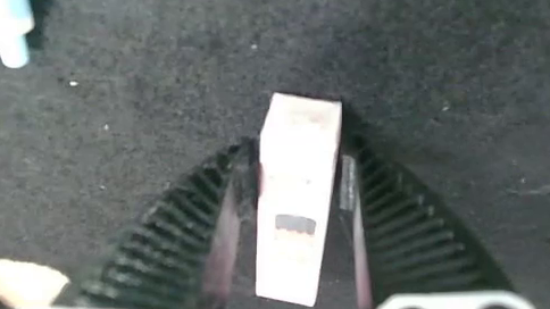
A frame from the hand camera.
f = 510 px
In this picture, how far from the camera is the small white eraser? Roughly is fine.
5 inches

